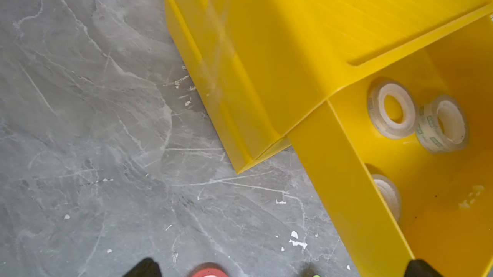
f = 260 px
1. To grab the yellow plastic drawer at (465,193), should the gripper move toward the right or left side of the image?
right
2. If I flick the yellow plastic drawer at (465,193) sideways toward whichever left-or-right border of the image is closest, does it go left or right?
right
